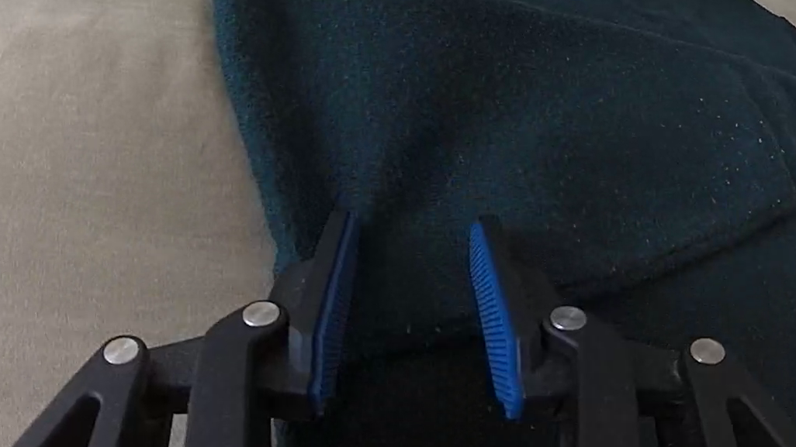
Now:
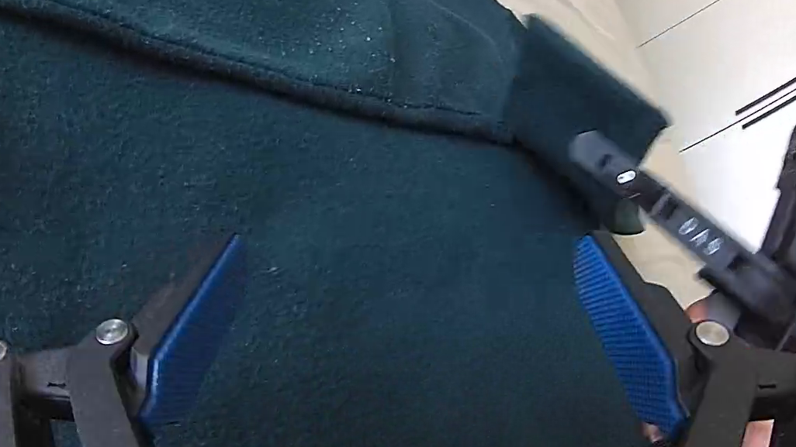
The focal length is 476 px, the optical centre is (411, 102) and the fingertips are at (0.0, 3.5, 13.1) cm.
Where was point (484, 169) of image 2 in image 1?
out of view
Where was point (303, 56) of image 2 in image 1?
[728, 193]
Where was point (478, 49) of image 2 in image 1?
out of view
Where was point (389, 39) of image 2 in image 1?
[770, 131]
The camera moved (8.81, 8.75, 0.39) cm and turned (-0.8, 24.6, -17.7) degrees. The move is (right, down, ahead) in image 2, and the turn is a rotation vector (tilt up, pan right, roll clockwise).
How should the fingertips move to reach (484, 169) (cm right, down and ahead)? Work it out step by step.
Same point in image 1: out of view, so can't triangulate
Depth ≈ 29.0 cm
Right of the camera = (x - centre x) * depth / focal length = (484 - 411) * 29.0 / 476 = 4.4 cm
Down from the camera = (y - centre y) * depth / focal length = (169 - 102) * 29.0 / 476 = 4.1 cm
From the fingertips = (right, down, depth) - fingertips = (4.4, 4.1, 29.0) - (0.0, 3.5, 13.1) = (4.4, 0.6, 15.9) cm
Is that point where the fingertips would close? no
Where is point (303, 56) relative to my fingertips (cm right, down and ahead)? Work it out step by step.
Same point in image 1: (728, 193)
Lens distortion: too large to triangulate
Depth ≈ 21.5 cm
Right of the camera = (x - centre x) * depth / focal length = (303 - 411) * 21.5 / 476 = -4.9 cm
Down from the camera = (y - centre y) * depth / focal length = (56 - 102) * 21.5 / 476 = -2.1 cm
From the fingertips = (right, down, depth) - fingertips = (-4.9, -2.1, 21.5) - (0.0, 3.5, 13.1) = (-4.9, -5.6, 8.4) cm
Is that point where the fingertips would close? no
